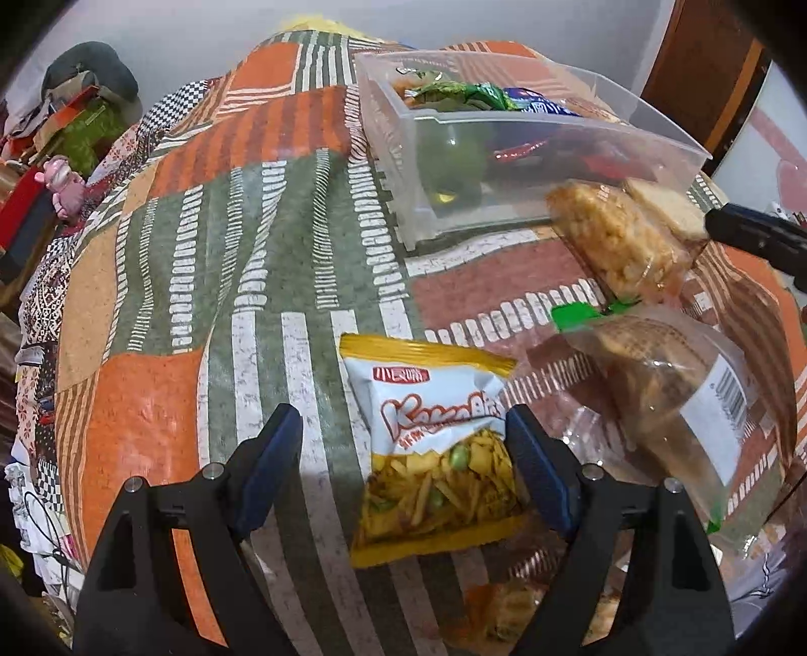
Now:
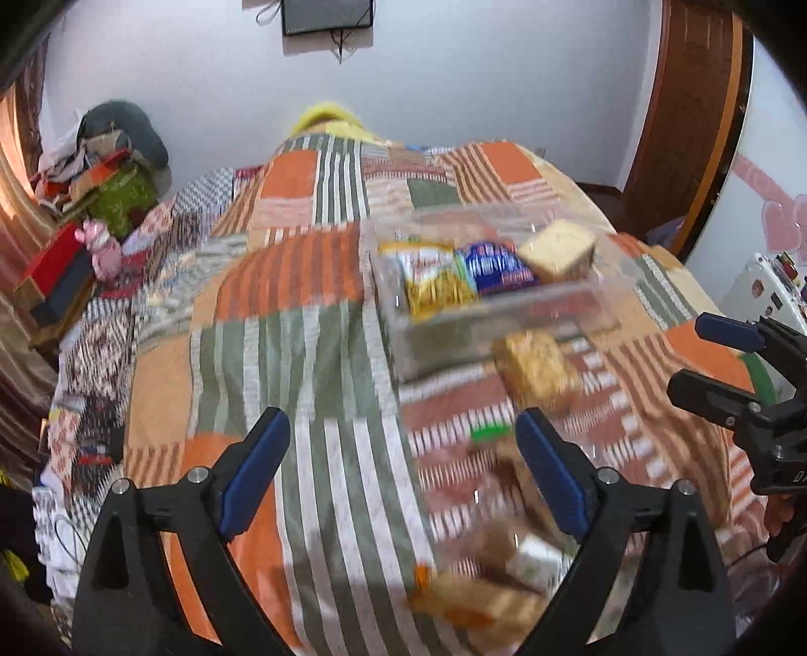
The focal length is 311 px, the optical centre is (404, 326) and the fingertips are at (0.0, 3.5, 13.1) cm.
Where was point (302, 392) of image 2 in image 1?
[250, 262]
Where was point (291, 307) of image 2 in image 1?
[248, 163]
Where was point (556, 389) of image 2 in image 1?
[665, 252]
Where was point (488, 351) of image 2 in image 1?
[542, 214]
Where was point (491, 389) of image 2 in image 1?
[555, 258]
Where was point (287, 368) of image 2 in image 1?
[235, 238]
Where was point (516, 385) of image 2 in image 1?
[595, 254]
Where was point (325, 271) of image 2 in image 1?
[298, 121]
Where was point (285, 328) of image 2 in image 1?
[237, 187]
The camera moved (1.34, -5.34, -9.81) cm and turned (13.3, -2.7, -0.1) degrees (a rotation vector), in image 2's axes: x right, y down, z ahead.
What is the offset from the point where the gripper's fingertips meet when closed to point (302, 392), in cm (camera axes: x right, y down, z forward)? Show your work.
In image 1: (250, 262)
Lens distortion: too large to triangulate
Estimated depth: about 24.7 cm
Right of the camera: about -8.5 cm
Down from the camera: about 5.5 cm
Offset = (right, down, depth) - fingertips = (-8.5, 5.5, 24.7) - (0.0, 3.5, 13.1) = (-8.5, 2.0, 11.6) cm
Between the fingers? no
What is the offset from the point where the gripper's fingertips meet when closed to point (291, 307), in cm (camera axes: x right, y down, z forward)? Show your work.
In image 1: (248, 163)
Lens distortion: too large to triangulate
Estimated depth: about 30.5 cm
Right of the camera: about -11.6 cm
Down from the camera: about -2.0 cm
Offset = (right, down, depth) - fingertips = (-11.6, -2.0, 30.5) - (0.0, 3.5, 13.1) = (-11.6, -5.5, 17.4) cm
Between the fingers? no
